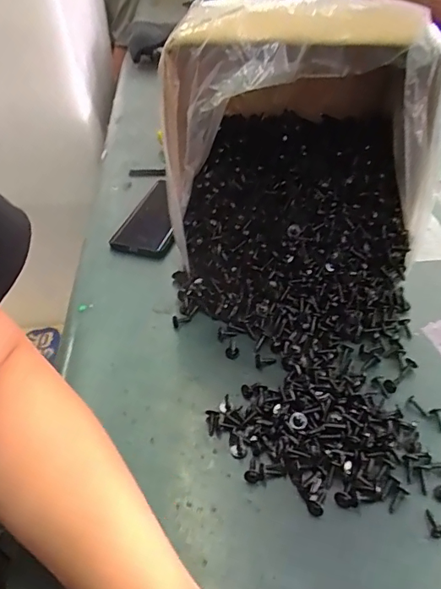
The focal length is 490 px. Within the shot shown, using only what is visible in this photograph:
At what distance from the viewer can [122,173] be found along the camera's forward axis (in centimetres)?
78.8

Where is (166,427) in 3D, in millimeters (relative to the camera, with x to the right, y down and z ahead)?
(-48, 116, 428)

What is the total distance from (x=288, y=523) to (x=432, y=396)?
0.577 feet

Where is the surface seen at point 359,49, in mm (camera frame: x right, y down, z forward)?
(124, -219, 434)

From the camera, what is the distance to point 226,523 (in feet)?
1.211

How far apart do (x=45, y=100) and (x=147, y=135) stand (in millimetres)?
175

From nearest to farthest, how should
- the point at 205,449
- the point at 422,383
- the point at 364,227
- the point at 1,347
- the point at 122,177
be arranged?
the point at 1,347, the point at 205,449, the point at 422,383, the point at 364,227, the point at 122,177

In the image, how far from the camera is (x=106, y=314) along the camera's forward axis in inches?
21.43

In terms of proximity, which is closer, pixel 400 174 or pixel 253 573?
pixel 253 573

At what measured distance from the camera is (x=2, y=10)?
76.0 centimetres

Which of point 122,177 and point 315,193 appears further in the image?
point 122,177

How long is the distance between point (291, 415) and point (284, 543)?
10.1 centimetres

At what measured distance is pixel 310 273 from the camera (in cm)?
53.5

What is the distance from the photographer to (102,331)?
0.522m

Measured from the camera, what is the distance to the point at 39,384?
1.093ft

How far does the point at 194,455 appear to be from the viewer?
16.00 inches

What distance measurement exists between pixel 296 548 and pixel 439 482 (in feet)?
0.410

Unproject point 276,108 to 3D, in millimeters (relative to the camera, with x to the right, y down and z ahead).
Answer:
(68, -226, 590)

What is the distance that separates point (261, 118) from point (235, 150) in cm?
6.2

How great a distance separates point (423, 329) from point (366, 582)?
0.860 ft

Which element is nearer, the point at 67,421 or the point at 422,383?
the point at 67,421

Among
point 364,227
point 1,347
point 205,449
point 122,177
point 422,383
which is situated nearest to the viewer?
point 1,347

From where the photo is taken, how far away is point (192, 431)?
1.394ft
